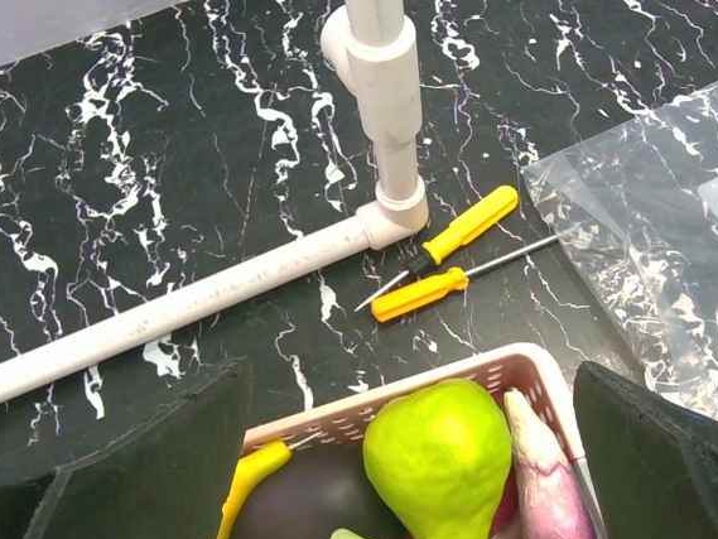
<question>How far should the jaws open to grab the green pear at (438, 434)?
A. 2.6 inches
B. 4.3 inches
C. 12.4 inches
D. 7.3 inches</question>
<answer>A</answer>
